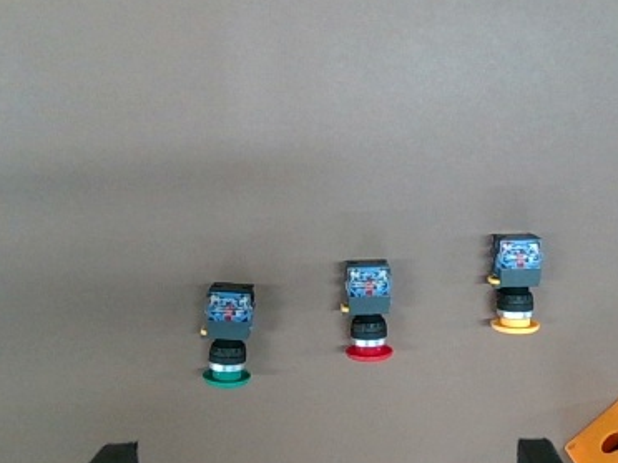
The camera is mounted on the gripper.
Please estimate how far the surface at (x=311, y=90) lies from the surface at (x=334, y=284). Roughly is fine. Spell it out. one hundred fifty-six millimetres
depth from camera for the surface at (x=2, y=281)
Roughly is fine. Spell it out. five hundred thirty-four millimetres
What depth would a depth sensor at the camera report for the surface at (x=482, y=352)? Roughly is fine. Spell it out. five hundred thirty-one millimetres
Tell me the distance from the viewpoint to the surface at (x=311, y=90). Roughly is fine. Spell it out. four hundred ninety-five millimetres
Is the surface at (x=615, y=181) more than 1000 millimetres from where the picture was taken? Return a boolean. false
depth of the surface at (x=542, y=316)
Roughly is fine. Spell it out. five hundred twenty-three millimetres
camera to the surface at (x=123, y=316) distance pls
Roughly is fine. Spell it out. five hundred thirty-seven millimetres
